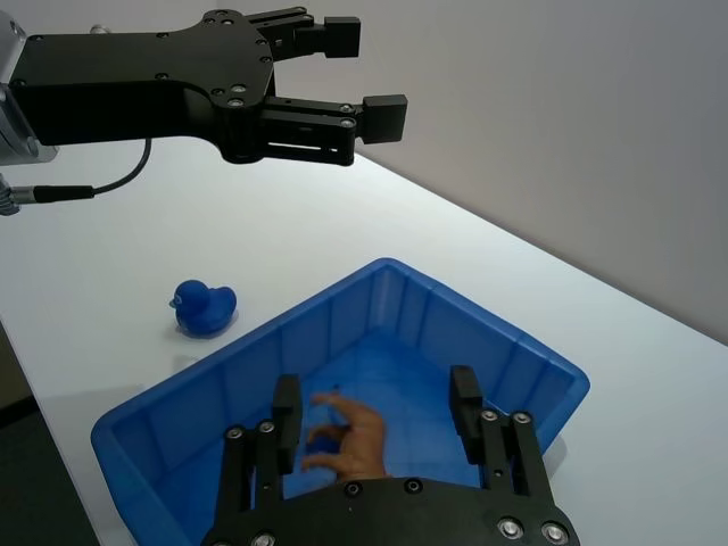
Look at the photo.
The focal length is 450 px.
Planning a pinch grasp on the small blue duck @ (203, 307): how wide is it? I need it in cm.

5.1cm

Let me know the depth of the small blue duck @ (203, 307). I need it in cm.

36.8cm

